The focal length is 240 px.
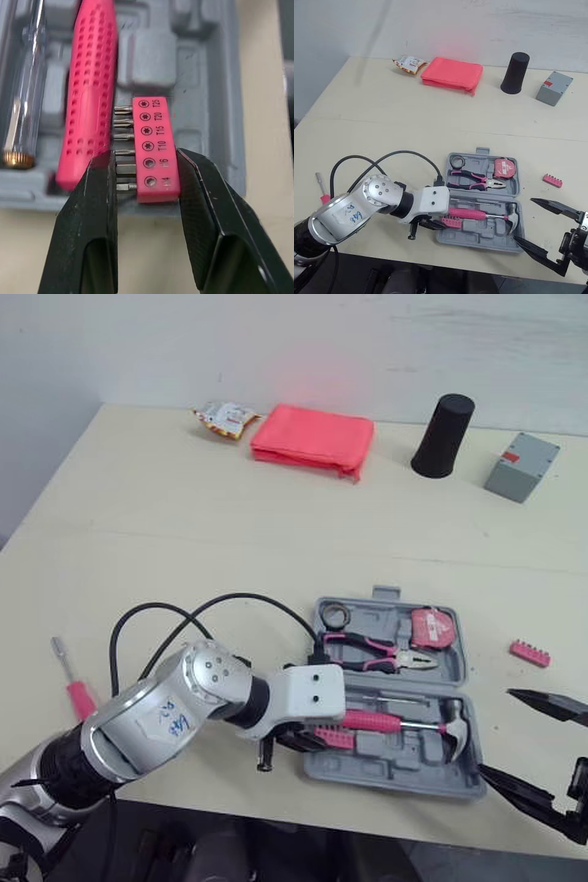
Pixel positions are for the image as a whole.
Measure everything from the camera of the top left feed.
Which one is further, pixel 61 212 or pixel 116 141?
pixel 116 141

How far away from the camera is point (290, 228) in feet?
0.398

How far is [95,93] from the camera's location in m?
0.101

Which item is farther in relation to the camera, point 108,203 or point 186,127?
point 186,127

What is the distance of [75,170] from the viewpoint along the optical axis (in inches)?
3.67

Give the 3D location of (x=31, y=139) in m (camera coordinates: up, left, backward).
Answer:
(0.003, 0.051, -0.103)

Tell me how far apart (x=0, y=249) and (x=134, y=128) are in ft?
0.261

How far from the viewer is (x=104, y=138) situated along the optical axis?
3.97 inches

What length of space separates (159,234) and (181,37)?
9.8cm

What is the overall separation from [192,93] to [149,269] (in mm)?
84

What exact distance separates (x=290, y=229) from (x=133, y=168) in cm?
8.7

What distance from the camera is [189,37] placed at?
12.5 cm

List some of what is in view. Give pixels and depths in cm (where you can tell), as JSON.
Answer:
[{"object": "clear screwdriver handle", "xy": [21, 92]}, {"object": "bit holder", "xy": [153, 134], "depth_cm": 9.8}]

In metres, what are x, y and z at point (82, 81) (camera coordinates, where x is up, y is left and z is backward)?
(0.028, 0.027, -0.101)

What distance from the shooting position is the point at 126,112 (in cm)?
10.8

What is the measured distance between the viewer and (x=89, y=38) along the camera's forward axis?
10.5cm

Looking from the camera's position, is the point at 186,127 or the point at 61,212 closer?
the point at 61,212

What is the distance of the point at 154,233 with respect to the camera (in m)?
0.108
